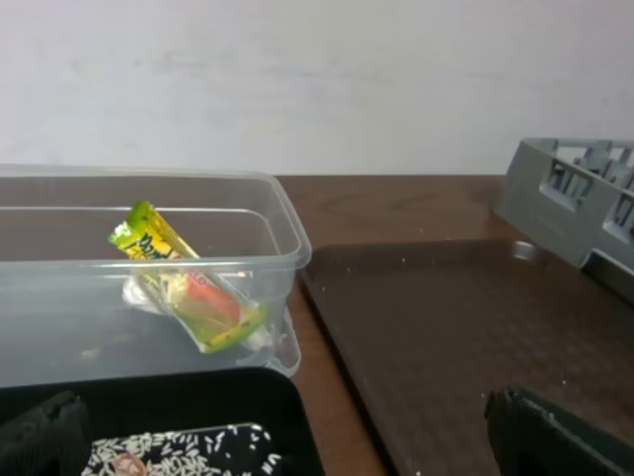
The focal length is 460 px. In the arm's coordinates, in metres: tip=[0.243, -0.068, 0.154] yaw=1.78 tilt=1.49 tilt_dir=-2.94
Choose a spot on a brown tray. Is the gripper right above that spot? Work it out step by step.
Brown tray: pixel (457, 318)
Where the gripper would land: below the image
Offset right in the image: about 0.174 m
Offset up in the image: about 0.249 m
Image right, in the arm's axes = (cos(yaw), sin(yaw)) = (cos(1.78), sin(1.78)) = (-0.208, 0.978)
Image up, in the arm's axes = (-sin(yaw), cos(yaw)) = (-0.978, -0.208)
Move = offset right * image right + offset up * image up = 0.174 * (-0.208, 0.978) + 0.249 * (-0.978, -0.208) = (-0.280, 0.118) m
Goal = tip + move = (0.243, -0.068) + (-0.280, 0.118) = (-0.037, 0.050) m
Distance to move = sqrt((-0.280)^2 + 0.118^2) = 0.304 m
Lined up (within 0.02 m)? 0.304 >= 0.02, so no
